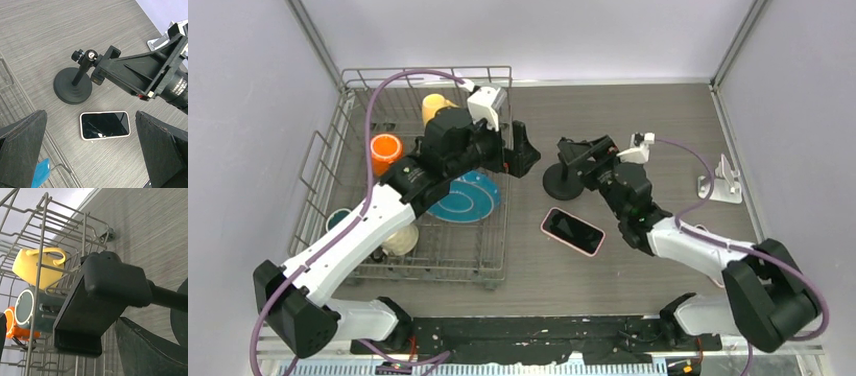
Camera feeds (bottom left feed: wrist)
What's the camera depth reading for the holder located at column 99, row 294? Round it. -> 4 in.
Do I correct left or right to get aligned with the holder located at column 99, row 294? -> Right.
